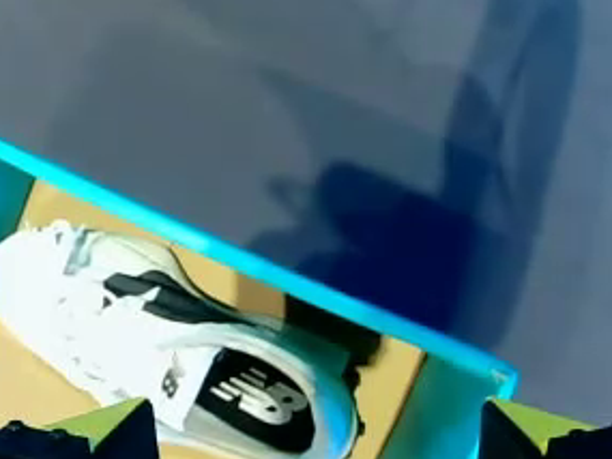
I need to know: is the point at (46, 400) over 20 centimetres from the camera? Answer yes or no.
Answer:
Yes.
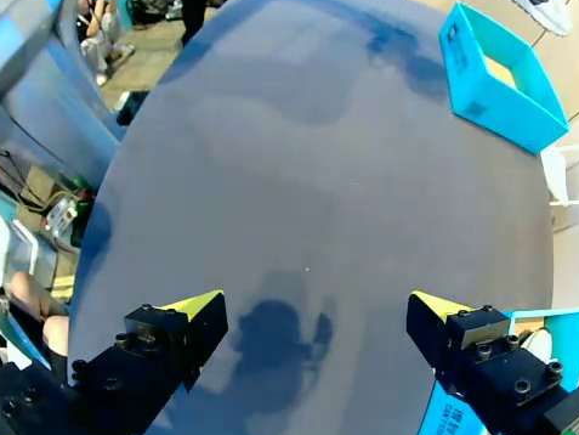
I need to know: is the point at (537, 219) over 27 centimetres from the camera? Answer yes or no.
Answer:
Yes.
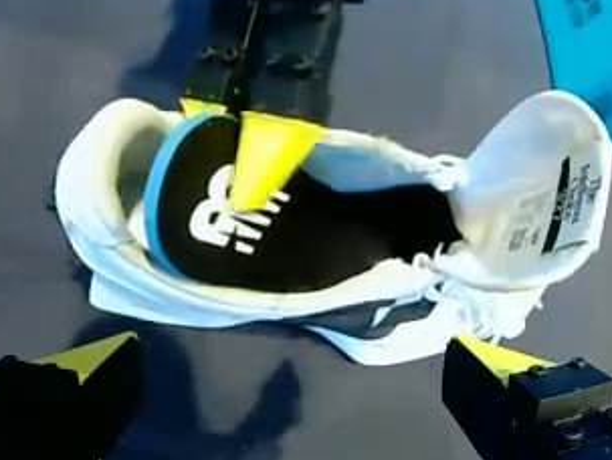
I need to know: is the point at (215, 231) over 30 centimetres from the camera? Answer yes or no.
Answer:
No.
